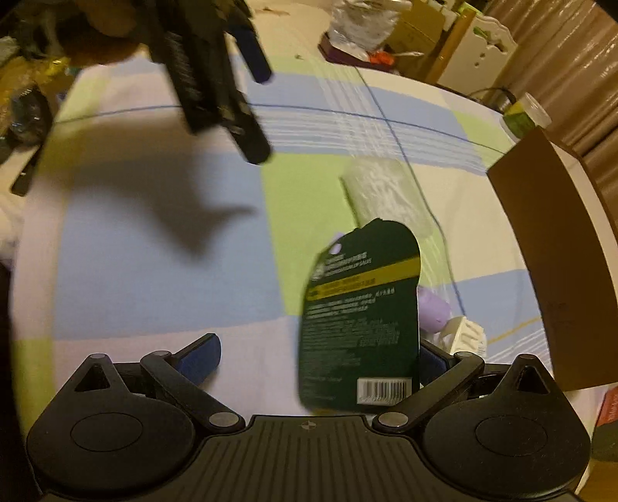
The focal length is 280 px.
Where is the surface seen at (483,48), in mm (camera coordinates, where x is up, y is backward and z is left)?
(842, -707, -669)

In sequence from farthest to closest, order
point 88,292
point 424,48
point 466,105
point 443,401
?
1. point 424,48
2. point 466,105
3. point 88,292
4. point 443,401

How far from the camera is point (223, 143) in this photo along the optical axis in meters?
0.227

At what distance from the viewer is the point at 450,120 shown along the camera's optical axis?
379 mm

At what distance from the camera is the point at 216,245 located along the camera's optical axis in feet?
0.632

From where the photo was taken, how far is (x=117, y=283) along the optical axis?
0.161 m

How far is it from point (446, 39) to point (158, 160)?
1096mm

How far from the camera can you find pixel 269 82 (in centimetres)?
28.0

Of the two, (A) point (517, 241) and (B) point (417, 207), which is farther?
(A) point (517, 241)

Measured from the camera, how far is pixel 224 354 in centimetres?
16.8

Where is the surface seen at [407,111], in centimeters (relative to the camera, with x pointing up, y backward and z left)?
(21.9, -34.5, -13.9)

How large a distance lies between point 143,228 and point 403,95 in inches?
15.48

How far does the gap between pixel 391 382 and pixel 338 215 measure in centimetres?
15.6

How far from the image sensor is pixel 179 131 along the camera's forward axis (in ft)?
0.720

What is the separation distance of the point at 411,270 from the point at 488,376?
5.7 cm

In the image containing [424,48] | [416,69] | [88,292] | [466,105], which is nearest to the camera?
[88,292]

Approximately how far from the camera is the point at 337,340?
147 mm

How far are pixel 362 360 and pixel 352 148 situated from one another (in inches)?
8.79

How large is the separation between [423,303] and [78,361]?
0.243 m

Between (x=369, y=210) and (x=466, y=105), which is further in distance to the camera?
(x=466, y=105)

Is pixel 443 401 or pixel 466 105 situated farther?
pixel 466 105

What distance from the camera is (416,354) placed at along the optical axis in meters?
0.101

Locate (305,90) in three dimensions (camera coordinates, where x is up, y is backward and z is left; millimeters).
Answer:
(208, -293, 4)
